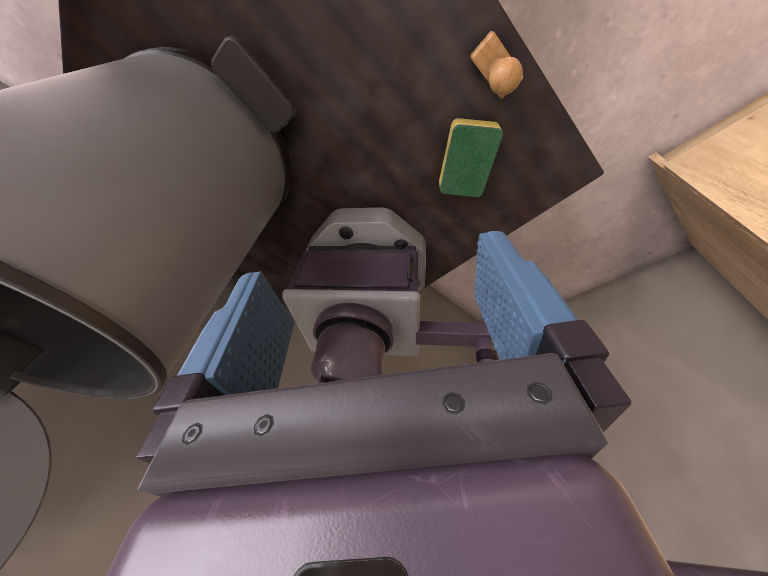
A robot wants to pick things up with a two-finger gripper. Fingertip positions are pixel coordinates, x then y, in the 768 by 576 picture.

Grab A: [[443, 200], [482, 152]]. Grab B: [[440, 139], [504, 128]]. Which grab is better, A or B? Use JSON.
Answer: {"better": "B", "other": "finger_hits_object"}

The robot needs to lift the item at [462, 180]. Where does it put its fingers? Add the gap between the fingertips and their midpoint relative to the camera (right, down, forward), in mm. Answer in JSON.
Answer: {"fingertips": [[437, 153], [496, 159]], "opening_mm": 86, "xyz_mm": [121, -191, 401]}

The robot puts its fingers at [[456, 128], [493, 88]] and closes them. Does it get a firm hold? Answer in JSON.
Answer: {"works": false, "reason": "finger_hits_object"}

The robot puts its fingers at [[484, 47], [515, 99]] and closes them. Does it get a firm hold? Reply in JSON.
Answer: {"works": true}

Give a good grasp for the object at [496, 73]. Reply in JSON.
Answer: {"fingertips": [[482, 95], [523, 46]]}

